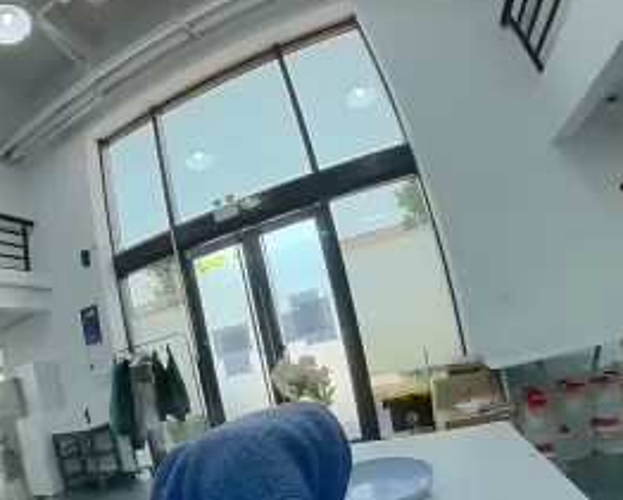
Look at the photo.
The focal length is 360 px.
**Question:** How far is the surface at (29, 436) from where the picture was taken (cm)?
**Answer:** 290.3 cm.

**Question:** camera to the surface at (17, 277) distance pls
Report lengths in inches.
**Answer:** 136.4 in.

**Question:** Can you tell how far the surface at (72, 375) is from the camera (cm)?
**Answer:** 342.3 cm.

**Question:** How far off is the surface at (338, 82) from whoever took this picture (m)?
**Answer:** 3.821 m.

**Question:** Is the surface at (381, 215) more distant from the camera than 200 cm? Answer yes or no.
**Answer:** Yes.

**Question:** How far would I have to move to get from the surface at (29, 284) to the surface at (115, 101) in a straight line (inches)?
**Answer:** 97.7 in.

